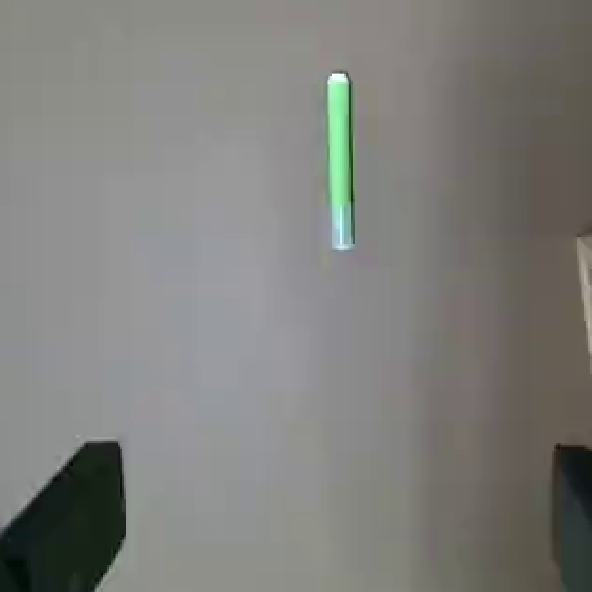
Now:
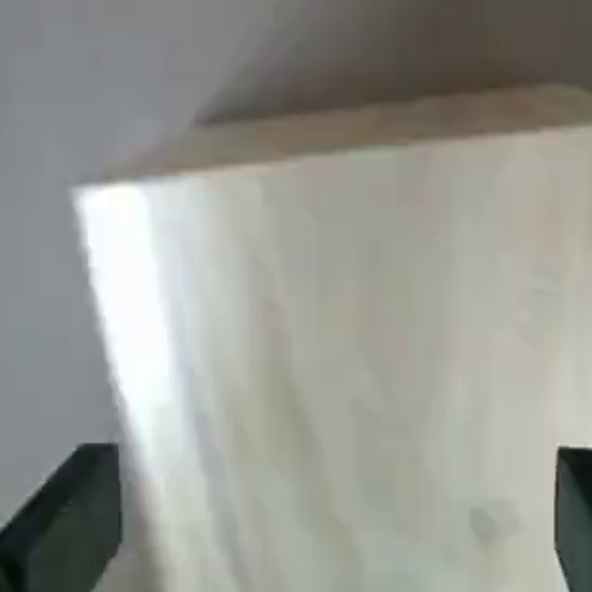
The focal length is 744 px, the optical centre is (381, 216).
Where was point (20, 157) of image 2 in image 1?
[424, 271]
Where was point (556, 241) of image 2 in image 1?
out of view
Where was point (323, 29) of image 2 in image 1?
out of view
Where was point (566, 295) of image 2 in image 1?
out of view
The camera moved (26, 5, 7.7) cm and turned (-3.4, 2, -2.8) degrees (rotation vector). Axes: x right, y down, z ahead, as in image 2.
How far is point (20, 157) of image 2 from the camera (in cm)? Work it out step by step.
In image 1: (424, 271)
Lens distortion: small
With the camera's turn undone = (424, 271) rotated by (3.4, -2, 2.8) degrees = (396, 228)
Shift in x = 396 - 20 = 376 px
Pixels from centre = 396 - 381 = 15 px
Depth = (focal length · move right - pixels from centre · move ahead) / shift = (744 · 26 - 15 · 7.7) / 376 = (19344 - 115.5) / 376 = 19228.5 / 376 = 51.1 cm
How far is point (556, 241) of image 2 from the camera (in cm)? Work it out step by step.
In image 1: out of view, so can't triangulate
Depth ≈ 31.7 cm
